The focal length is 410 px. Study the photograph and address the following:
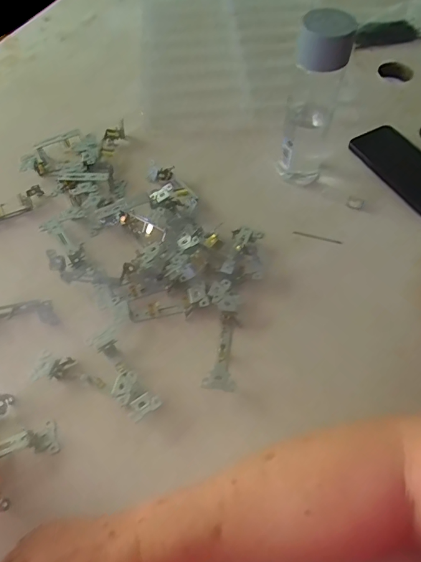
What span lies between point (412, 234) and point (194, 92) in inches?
15.54

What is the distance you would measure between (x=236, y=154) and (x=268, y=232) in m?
0.128

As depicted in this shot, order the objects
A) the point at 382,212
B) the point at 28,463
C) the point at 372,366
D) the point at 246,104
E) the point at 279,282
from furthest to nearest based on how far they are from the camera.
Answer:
the point at 246,104, the point at 382,212, the point at 279,282, the point at 372,366, the point at 28,463

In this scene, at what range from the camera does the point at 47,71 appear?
2.416ft

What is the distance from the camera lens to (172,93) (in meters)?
0.649

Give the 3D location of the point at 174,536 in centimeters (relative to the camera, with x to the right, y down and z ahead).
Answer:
(-2.7, 19.1, 30.4)

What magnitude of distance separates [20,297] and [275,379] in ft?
1.011

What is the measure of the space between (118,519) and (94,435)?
0.090 meters

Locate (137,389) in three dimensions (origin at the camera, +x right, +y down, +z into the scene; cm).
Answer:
(-7.4, 11.1, 41.5)

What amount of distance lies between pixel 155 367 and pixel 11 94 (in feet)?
1.843

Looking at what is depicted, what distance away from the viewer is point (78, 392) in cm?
41.9

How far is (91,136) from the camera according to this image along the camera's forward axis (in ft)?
2.096

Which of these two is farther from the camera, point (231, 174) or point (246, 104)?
point (246, 104)

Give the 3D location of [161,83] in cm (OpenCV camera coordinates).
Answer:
(-8.0, -32.4, 66.5)

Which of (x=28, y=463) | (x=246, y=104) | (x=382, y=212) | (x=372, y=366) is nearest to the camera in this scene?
(x=28, y=463)

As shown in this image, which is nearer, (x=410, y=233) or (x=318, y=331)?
(x=318, y=331)

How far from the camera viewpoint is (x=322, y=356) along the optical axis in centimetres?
43.1

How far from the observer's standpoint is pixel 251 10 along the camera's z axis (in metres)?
0.874

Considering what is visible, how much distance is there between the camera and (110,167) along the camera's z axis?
0.568m

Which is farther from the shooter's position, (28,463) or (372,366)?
(372,366)

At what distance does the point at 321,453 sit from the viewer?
0.321m

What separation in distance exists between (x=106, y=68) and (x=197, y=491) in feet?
2.295

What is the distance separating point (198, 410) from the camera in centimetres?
39.9
